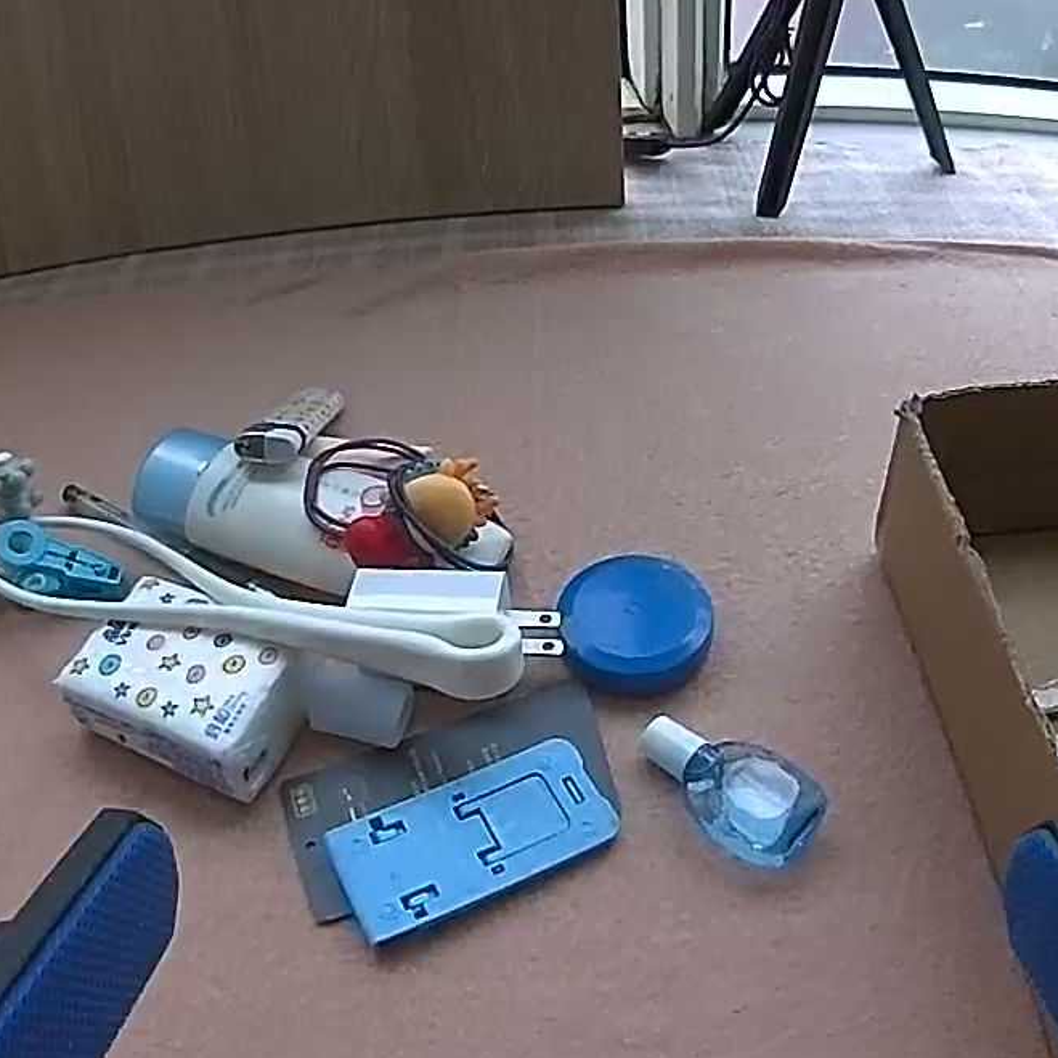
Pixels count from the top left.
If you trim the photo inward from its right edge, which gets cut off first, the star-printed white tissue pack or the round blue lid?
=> the round blue lid
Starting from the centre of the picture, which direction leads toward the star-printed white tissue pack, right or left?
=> left
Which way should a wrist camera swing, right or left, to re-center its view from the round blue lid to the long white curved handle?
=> left
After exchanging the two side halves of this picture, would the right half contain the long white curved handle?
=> yes
